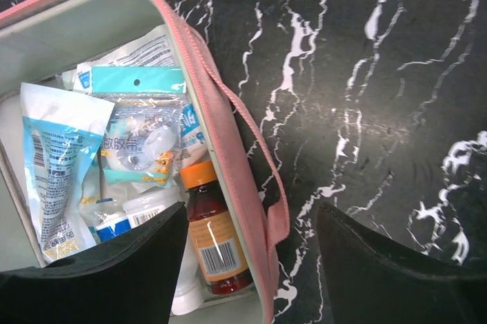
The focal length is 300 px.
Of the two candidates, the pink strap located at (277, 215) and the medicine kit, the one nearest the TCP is the pink strap.
